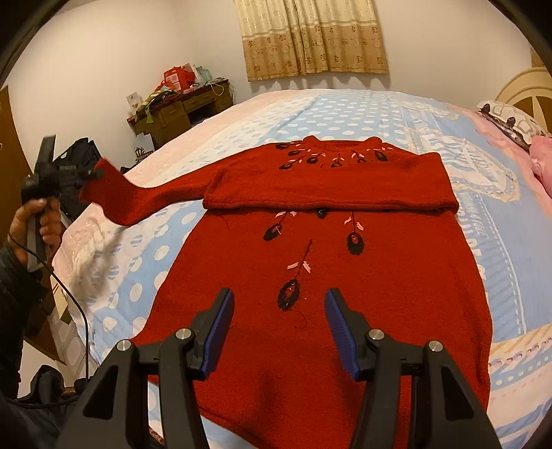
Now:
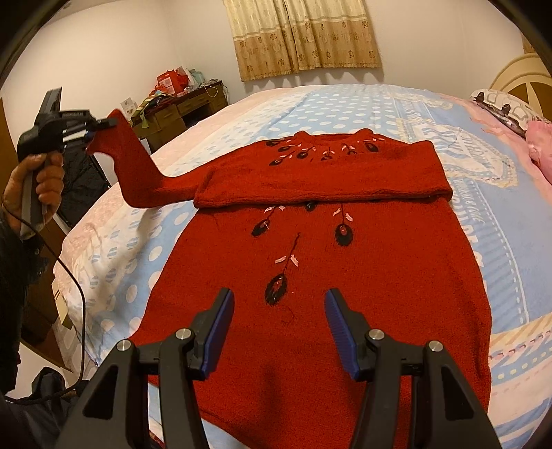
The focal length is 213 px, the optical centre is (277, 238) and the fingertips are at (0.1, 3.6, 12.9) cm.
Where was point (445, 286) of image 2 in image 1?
[450, 297]
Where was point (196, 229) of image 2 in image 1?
[205, 230]
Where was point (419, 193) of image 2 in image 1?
[428, 205]
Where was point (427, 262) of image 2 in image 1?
[434, 273]
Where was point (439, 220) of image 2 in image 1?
[446, 232]
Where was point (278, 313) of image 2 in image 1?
[291, 318]
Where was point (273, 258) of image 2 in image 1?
[286, 263]
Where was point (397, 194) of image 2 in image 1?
[407, 205]
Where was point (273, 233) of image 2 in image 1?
[285, 238]
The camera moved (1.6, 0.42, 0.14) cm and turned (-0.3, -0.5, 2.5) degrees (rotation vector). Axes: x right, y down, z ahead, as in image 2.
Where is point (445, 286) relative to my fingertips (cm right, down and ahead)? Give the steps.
Same point in image 1: (450, 297)
Lens distortion: too large to triangulate
Depth by eye: about 13.6 cm
Right of the camera: about 14.3 cm
Down from the camera: about 4.2 cm
From the fingertips = (right, down, depth) - fingertips = (14.3, 4.2, 13.6) - (0.1, 3.6, 12.9) = (14.2, 0.6, 0.7) cm
Is that point where the fingertips would close? no
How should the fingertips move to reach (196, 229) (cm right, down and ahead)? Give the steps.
Same point in image 1: (205, 230)
Lens distortion: too large to triangulate
Depth by eye: about 28.6 cm
Right of the camera: about -11.5 cm
Down from the camera: about -1.2 cm
From the fingertips = (right, down, depth) - fingertips = (-11.5, -1.2, 28.6) - (0.1, 3.6, 12.9) = (-11.6, -4.8, 15.7) cm
Is that point where the fingertips would close? no
